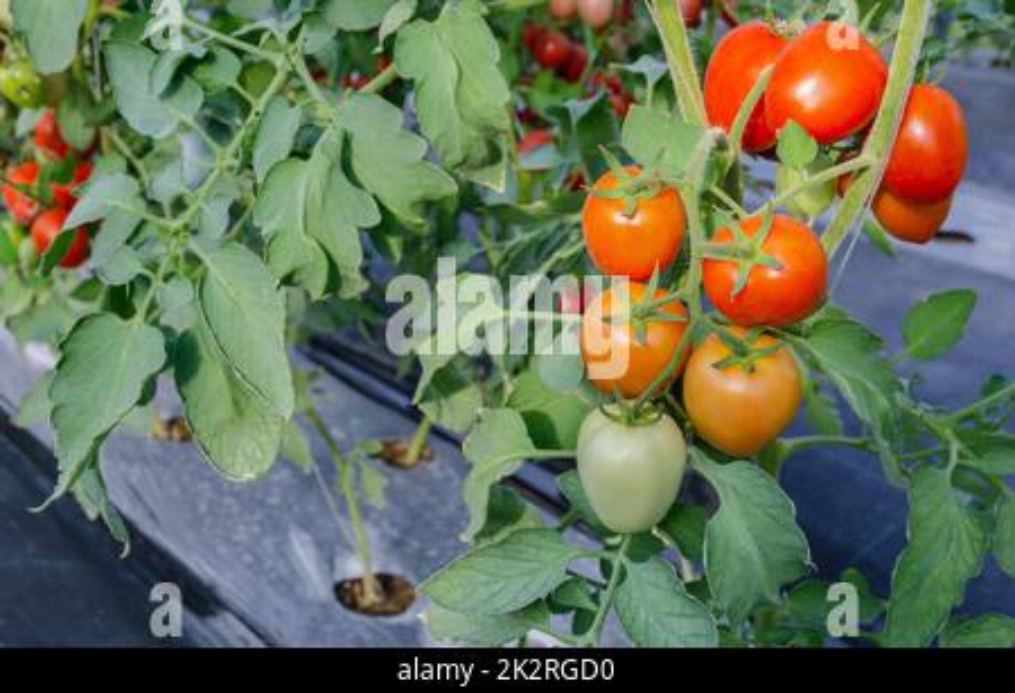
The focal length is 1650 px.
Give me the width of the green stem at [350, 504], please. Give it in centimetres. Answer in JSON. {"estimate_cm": 0.9}
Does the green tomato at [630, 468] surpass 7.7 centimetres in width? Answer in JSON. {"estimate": false}
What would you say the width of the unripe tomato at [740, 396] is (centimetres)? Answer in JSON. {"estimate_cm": 4.7}
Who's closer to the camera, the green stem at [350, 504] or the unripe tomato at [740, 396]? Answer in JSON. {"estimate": "unripe tomato"}
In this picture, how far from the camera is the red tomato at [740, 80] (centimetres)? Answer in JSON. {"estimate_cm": 68.8}
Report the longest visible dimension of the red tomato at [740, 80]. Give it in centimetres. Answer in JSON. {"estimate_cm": 5.2}
